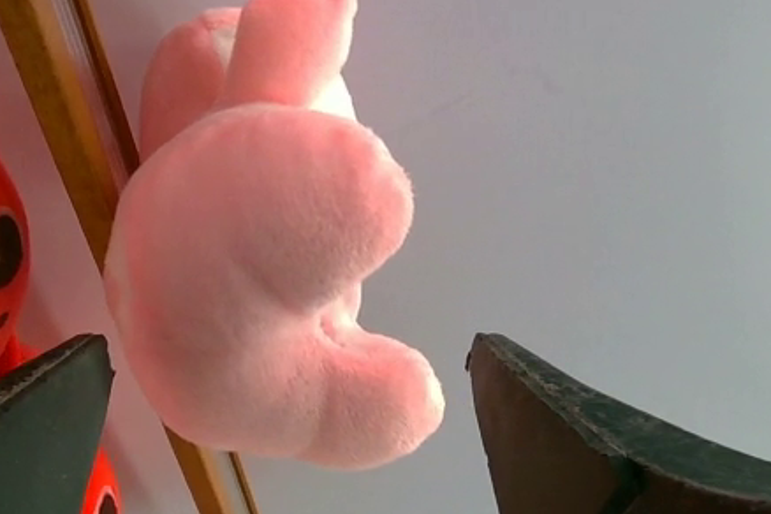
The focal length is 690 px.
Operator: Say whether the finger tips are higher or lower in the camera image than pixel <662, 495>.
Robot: higher
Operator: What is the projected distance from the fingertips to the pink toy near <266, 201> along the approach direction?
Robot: about 0.7in
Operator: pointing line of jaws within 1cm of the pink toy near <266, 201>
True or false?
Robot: false
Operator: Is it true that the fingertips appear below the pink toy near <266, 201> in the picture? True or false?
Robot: true
